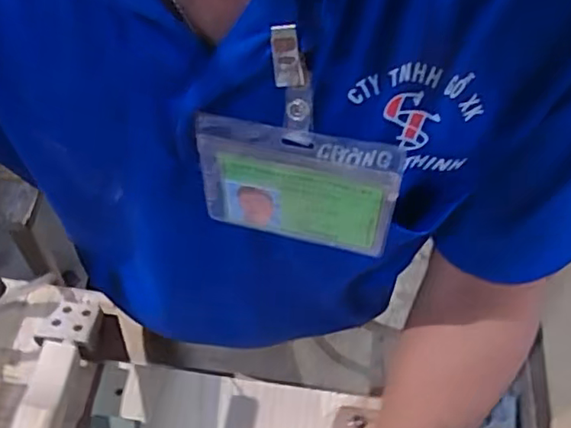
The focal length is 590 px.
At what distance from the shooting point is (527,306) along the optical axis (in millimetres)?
379

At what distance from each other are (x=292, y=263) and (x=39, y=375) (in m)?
0.301

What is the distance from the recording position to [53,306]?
25.43 inches

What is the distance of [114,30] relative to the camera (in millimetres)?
254

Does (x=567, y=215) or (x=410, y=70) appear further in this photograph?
(x=567, y=215)

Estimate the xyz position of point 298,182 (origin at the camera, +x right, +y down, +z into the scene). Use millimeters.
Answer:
(7, -16, 301)

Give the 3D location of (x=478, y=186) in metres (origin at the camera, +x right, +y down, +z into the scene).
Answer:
(0.100, -0.014, 0.310)

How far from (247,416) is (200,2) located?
1.456ft

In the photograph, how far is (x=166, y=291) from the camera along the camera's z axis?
481 millimetres

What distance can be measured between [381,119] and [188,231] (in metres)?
0.155

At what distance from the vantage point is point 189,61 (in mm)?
256

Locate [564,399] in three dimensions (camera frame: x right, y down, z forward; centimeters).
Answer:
(21.5, 14.3, 45.9)

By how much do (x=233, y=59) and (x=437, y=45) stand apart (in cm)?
8.6

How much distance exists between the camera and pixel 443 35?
24.6 centimetres

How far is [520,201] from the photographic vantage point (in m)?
0.307

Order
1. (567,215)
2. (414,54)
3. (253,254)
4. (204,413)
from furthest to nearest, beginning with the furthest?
(204,413)
(253,254)
(567,215)
(414,54)

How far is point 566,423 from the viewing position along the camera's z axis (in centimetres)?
45.0

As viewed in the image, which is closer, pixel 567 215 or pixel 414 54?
pixel 414 54

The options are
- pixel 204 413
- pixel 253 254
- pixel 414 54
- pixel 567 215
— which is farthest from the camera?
pixel 204 413

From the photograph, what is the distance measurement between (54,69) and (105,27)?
46 millimetres

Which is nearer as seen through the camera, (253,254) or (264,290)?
(253,254)

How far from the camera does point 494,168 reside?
0.296m

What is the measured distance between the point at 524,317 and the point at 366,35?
22.8 cm
